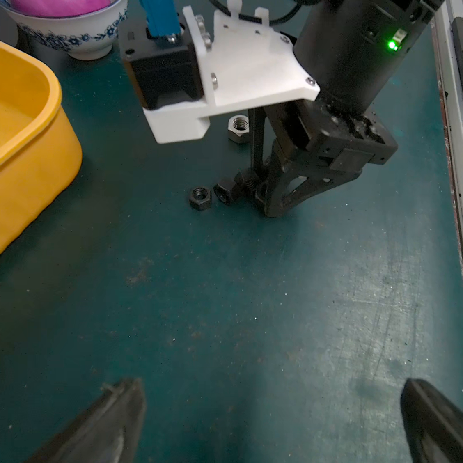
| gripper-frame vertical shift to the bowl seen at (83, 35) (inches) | up by 5.2 |
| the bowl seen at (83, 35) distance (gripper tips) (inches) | 13.0 |
